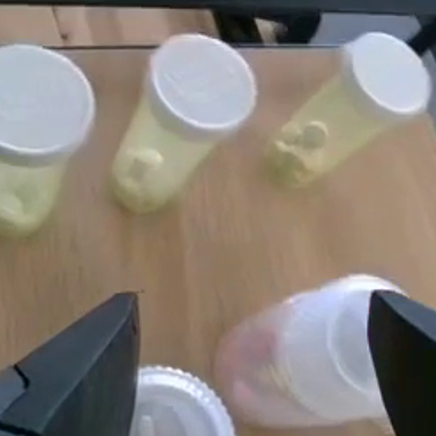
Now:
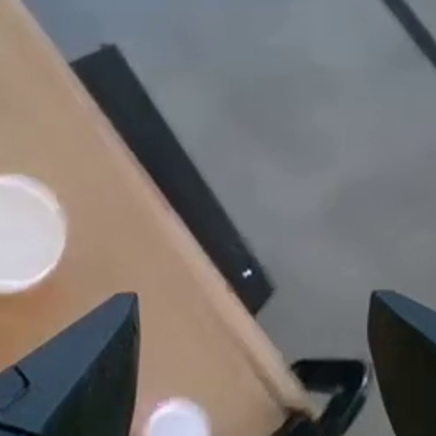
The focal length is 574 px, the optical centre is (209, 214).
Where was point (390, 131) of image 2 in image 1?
out of view
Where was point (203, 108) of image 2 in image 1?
hidden
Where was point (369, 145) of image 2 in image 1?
out of view
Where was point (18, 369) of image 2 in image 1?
on the gripper
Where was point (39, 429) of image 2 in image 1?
on the gripper
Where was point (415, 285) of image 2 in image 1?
out of view
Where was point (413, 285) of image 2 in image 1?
out of view
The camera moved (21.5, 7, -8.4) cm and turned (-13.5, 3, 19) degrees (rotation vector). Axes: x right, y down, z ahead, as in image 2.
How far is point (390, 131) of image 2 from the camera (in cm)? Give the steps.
Match in image 1: out of view, so can't triangulate
Depth ≈ 162.9 cm
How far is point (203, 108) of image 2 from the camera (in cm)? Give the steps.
Match in image 1: hidden, so can't triangulate
Depth ≈ 147.7 cm
